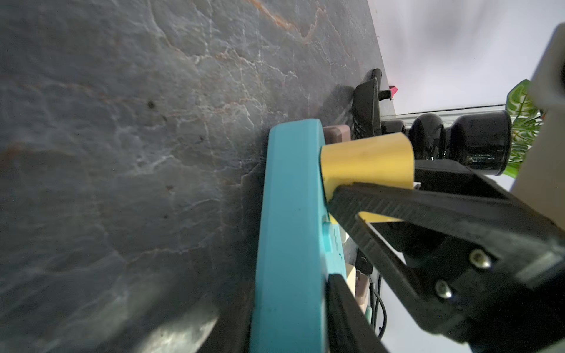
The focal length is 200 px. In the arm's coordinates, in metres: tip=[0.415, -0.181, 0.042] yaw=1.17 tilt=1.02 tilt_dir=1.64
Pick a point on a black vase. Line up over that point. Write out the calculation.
Black vase: pixel (481, 133)
Spot straight below the gripper: (239, 265)
Offset right in the picture ≈ 0.317 m
Offset up in the picture ≈ 0.090 m
Picture right, in the arm's axes = (cos(yaw), sin(yaw)) = (cos(1.17), sin(1.17)) = (0.390, 0.921)
Picture up, in the arm's axes = (-sin(yaw), cos(yaw)) = (-0.921, 0.390)
Move = offset right × picture right + offset up × picture up = 0.317 × (0.390, 0.921) + 0.090 × (-0.921, 0.390) = (0.041, 0.327) m
Goal = tip + move = (0.415, -0.181) + (0.041, 0.327) = (0.456, 0.146) m
Distance to move = √(0.041² + 0.327²) = 0.330 m
Already lined up (within 0.02 m)? 0.330 ≥ 0.02, so no
